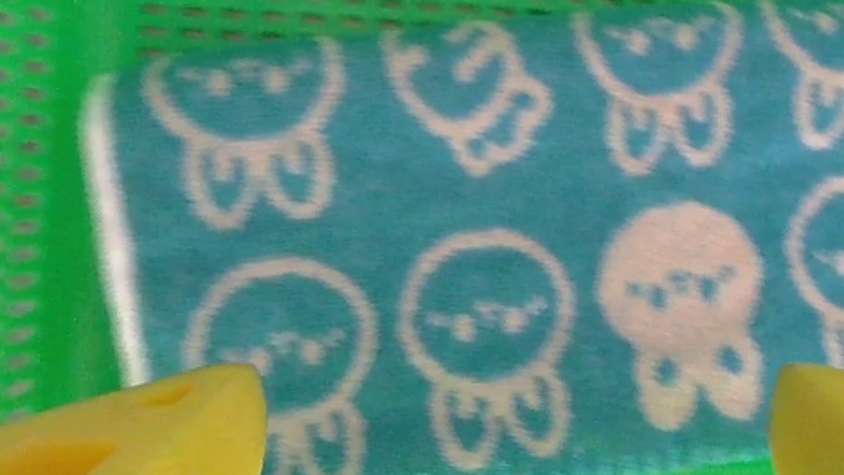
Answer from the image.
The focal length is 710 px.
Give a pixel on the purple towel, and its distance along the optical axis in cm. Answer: Purple towel not visible.
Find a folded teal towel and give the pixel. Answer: (553, 247)
